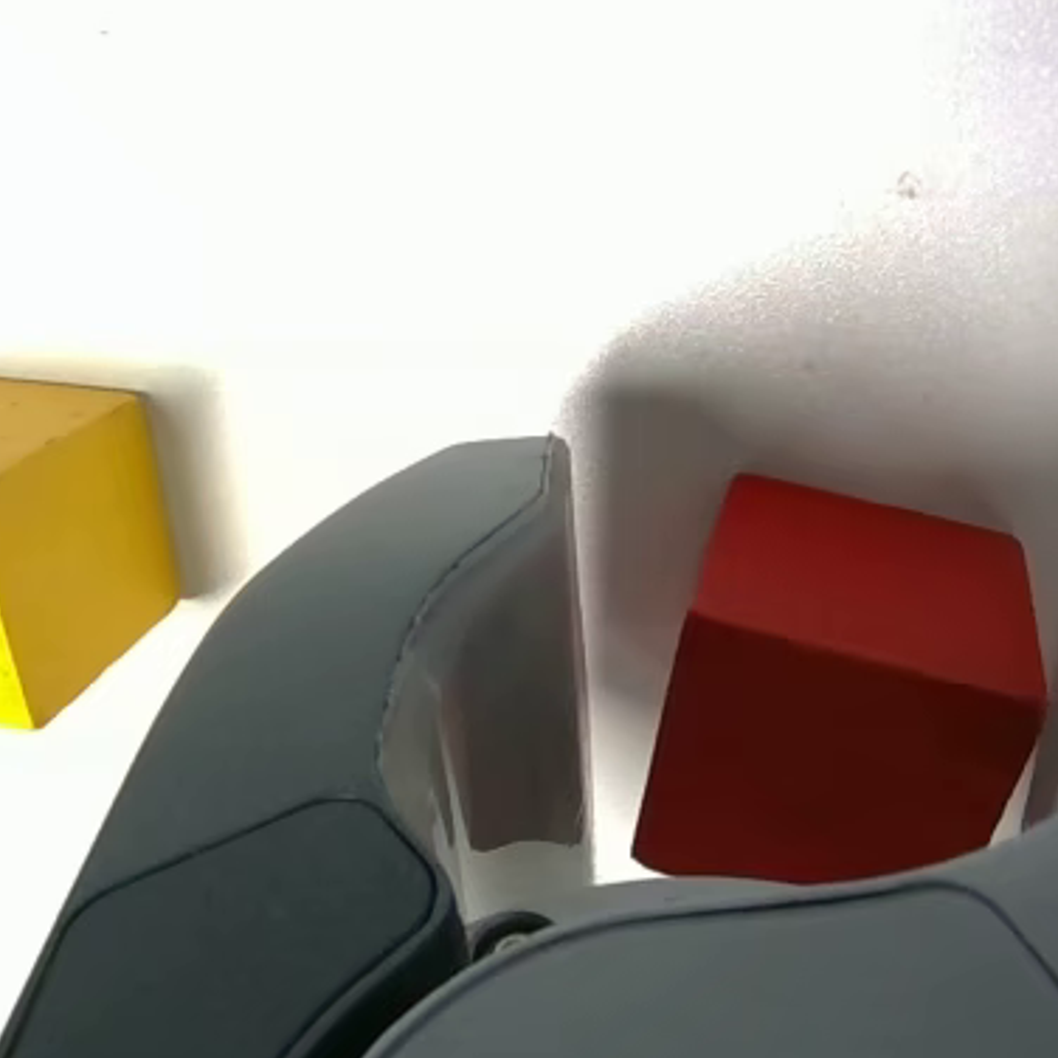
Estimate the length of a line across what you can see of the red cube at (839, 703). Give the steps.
Real size ≈ 3.8 cm
Endpoints: (674, 666), (1034, 748)
Size in pixels = √((1034 − 674)² + (748 − 666)²) = 369 px
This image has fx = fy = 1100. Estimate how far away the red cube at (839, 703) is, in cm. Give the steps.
Depth = focal length × real size / size in pixels = 1100 × 3.8 / 369 = 11.3 cm
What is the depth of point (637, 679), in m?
0.178
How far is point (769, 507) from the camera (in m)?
0.145
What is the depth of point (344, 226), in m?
0.156
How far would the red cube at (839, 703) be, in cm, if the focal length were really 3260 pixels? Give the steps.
Depth = focal length × real size / size in pixels = 3260 × 3.8 / 369 = 33.6 cm
